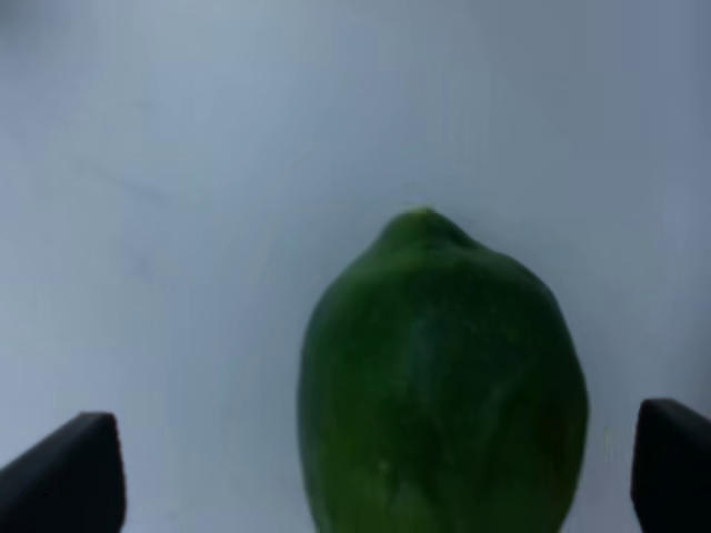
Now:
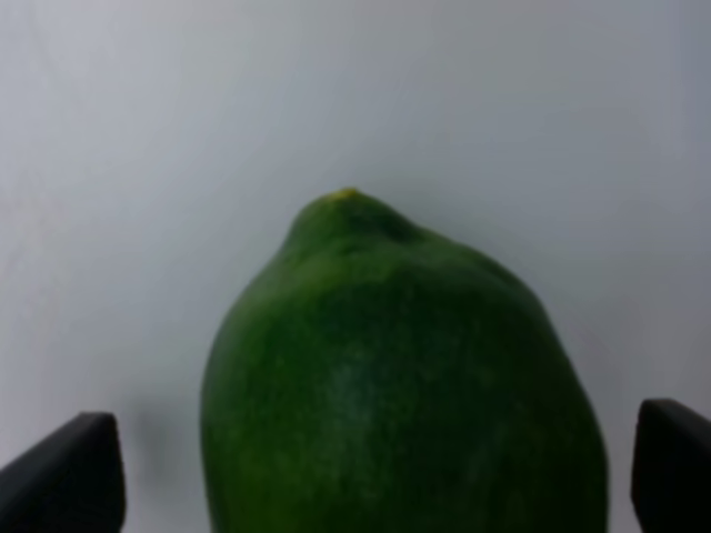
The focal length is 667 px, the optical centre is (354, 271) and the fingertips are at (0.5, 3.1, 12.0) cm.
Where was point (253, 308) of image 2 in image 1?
[356, 278]
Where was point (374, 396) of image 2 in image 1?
[437, 338]
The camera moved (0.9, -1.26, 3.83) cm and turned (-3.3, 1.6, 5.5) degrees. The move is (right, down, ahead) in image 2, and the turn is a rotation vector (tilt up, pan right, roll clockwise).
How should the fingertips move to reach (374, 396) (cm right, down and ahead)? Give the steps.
Match in image 1: (437, 338)
Lens distortion: small
Without the rotation = (437, 338) rotated by (3.3, -1.6, -5.5) degrees = (422, 292)
Parallax in y = 292 - 396 = -104 px
Pixels from centre = 292 - 271 = 21 px
Depth = (focal length * move down - pixels from centre * move ahead) / parallax = (667 * (-1.26) - 21 * 3.83) / (-104) = (-840.42 - 80.43) / (-104) = -920.85 / (-104) = 8.9 cm
Right of the camera = (x - centre x) * depth / focal length = (374 - 354) * 8.9 / 667 = 0.3 cm
Down from the camera = (y - centre y) * depth / focal length = (396 - 271) * 8.9 / 667 = 1.7 cm
Offset = (right, down, depth) - fingertips = (0.3, 1.7, 8.9) - (0.5, 3.1, 12.0) = (-0.2, -1.4, -3.1) cm
Between the fingers? no
